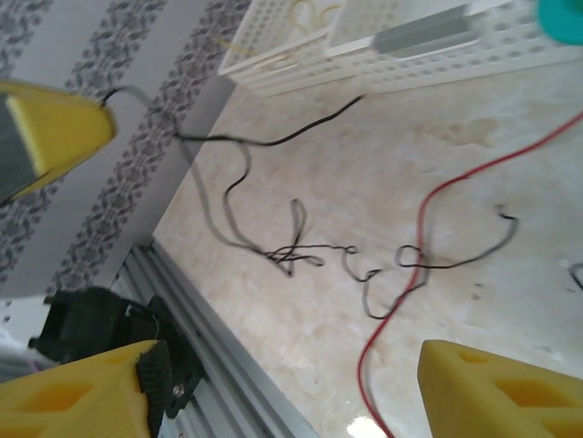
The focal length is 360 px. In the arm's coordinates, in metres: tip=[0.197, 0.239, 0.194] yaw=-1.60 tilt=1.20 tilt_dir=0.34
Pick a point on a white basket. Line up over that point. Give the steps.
White basket: at (511, 41)
Going straight down, the gripper lands at: (511, 416)
Gap right in the image ≈ 0.090 m
Gap up in the image ≈ 0.230 m
Image right, in the arm's axes = (cos(yaw), sin(yaw)) = (cos(-1.60), sin(-1.60)) = (-0.029, -1.000)
Image up, in the arm's axes = (-sin(yaw), cos(yaw)) = (1.000, -0.029)
Move = gap right · image right + gap up · image up = 0.090 · (-0.029, -1.000) + 0.230 · (1.000, -0.029) = (0.227, -0.097) m
Target = tip + move = (0.197, 0.239) + (0.227, -0.097) = (0.424, 0.142) m
Length of the move = √(0.227² + (-0.097)²) = 0.247 m
Lined up to begin with (within 0.02 m)? 0.247 ≥ 0.02, so no
